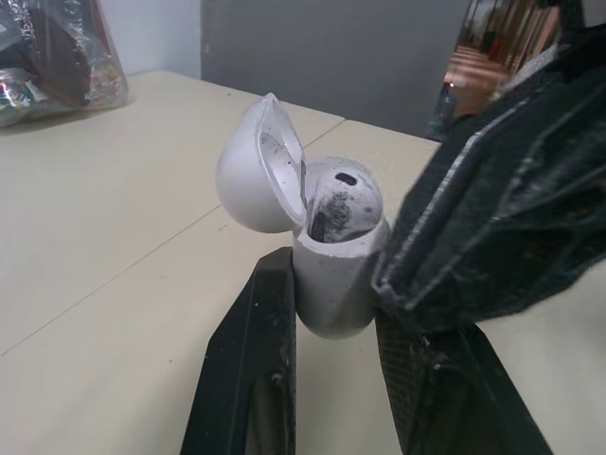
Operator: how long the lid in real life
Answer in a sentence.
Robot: The physical length of the lid comes to roughly 2.7 centimeters.
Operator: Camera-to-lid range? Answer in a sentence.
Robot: In camera coordinates, the lid has a depth of 6.4 centimeters.
